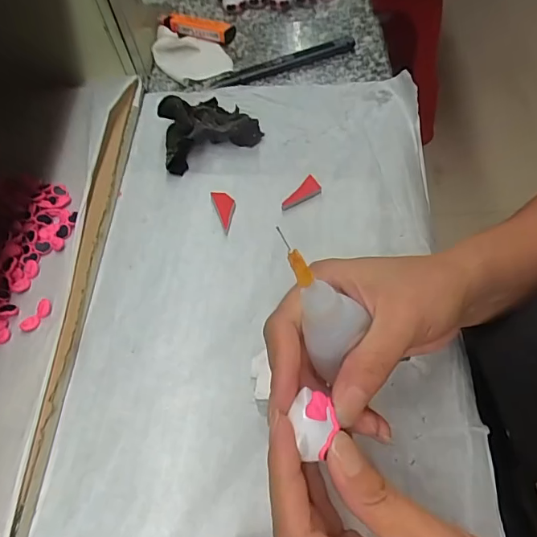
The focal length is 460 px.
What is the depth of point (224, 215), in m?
0.345
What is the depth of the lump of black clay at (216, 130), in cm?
37.8
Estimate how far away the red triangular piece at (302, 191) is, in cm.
34.6
